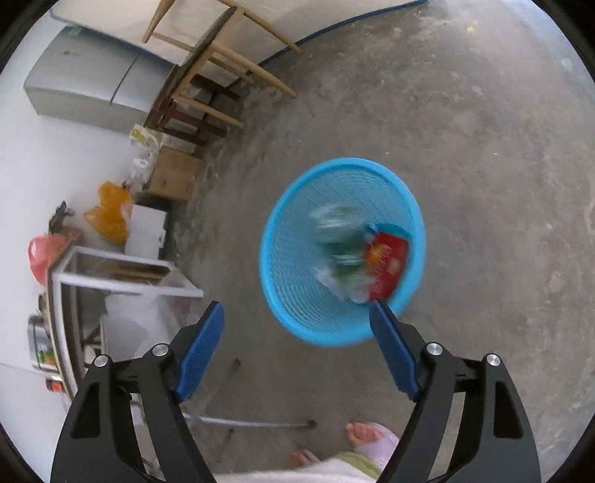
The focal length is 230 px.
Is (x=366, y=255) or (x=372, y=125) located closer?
(x=366, y=255)

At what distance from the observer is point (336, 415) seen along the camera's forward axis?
448mm

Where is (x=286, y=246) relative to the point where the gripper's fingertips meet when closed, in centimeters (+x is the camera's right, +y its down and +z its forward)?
(-1.6, -3.5, 25.9)

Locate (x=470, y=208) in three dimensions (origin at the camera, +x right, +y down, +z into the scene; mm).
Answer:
(329, -70, 334)

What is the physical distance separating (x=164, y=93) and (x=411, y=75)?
105.2 centimetres

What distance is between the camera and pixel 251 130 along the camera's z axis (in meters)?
0.916

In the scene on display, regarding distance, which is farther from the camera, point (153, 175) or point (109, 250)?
point (109, 250)

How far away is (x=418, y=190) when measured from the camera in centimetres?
41.4

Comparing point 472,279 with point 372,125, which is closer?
point 472,279

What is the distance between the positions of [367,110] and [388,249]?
15.60 inches

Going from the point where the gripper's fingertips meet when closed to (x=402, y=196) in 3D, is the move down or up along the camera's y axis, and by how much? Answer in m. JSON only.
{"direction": "up", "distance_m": 0.092}

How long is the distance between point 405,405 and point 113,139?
2438 mm

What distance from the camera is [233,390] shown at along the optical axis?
0.733 meters

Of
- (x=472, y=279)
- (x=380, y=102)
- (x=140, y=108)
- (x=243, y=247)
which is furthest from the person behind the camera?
(x=140, y=108)

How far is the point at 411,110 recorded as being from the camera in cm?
43.2

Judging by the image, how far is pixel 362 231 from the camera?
46.6cm

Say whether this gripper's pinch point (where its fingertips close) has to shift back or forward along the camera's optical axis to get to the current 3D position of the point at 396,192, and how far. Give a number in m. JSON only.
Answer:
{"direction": "forward", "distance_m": 0.117}

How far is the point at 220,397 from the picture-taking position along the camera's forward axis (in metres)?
0.791

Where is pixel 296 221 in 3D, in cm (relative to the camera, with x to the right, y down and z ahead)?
(0.3, -4.1, 39.2)

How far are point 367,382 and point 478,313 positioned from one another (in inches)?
10.78

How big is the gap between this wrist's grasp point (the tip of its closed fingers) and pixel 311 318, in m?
0.217

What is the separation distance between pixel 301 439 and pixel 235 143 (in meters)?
1.205

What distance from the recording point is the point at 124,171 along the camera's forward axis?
151.0 cm

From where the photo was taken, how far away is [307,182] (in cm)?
34.3

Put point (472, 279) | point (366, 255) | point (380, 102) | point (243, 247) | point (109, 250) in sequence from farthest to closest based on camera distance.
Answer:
point (109, 250), point (243, 247), point (380, 102), point (366, 255), point (472, 279)

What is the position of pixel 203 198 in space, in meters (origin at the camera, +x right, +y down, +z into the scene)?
(-0.480, -0.250, 1.122)

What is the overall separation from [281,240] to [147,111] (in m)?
1.474
